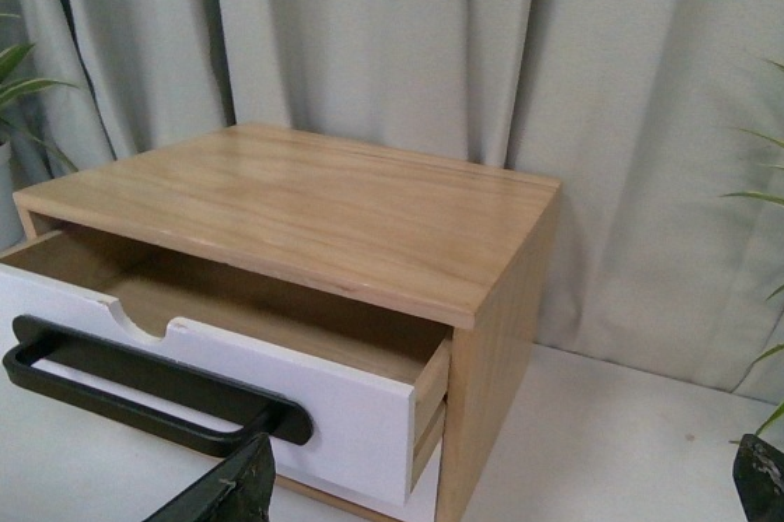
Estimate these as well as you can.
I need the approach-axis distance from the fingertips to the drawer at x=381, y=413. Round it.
roughly 0.14 meters
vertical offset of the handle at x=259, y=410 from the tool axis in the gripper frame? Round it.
down: 0.12 meters
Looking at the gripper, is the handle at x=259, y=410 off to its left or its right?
left
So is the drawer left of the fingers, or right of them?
left
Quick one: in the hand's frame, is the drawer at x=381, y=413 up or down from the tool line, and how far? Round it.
down: 0.10 meters
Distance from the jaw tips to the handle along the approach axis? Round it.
roughly 0.15 meters
